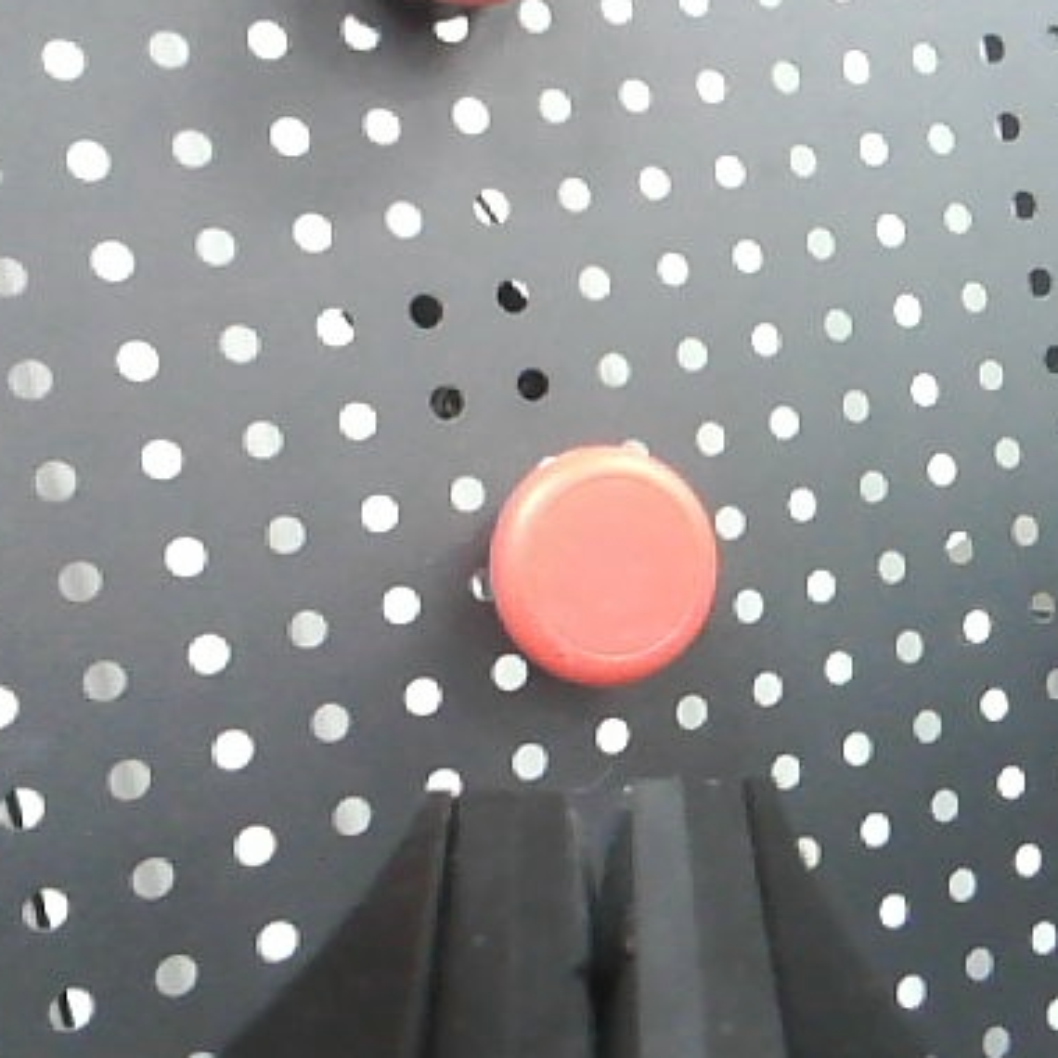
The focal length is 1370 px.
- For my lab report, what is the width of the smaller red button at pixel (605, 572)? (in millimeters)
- It measures about 39mm.
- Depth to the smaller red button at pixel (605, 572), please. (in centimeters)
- 22.0cm.
